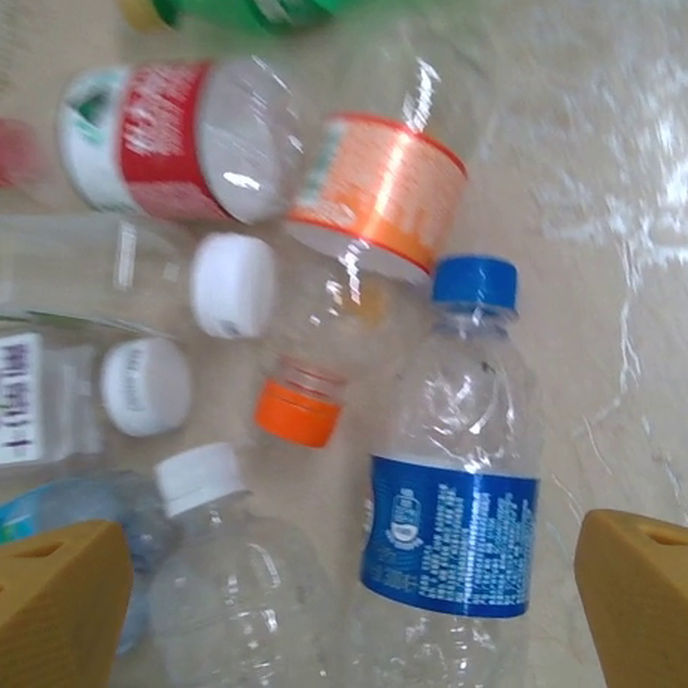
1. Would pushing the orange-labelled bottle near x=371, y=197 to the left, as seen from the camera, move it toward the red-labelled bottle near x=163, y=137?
yes
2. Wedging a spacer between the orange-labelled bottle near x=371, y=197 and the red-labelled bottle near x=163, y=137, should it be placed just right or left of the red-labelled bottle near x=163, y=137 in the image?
right
